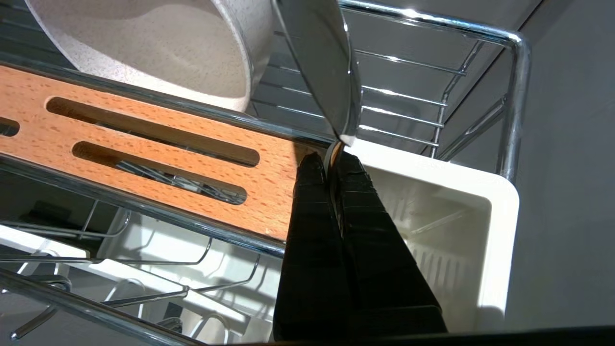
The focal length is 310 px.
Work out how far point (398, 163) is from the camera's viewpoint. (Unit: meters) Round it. 0.12 meters
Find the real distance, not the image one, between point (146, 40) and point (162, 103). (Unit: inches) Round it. 3 inches
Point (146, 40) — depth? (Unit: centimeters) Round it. 19 centimeters
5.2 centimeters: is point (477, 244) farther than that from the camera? yes
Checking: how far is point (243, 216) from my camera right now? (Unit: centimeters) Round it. 13 centimeters
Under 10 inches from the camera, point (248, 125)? yes
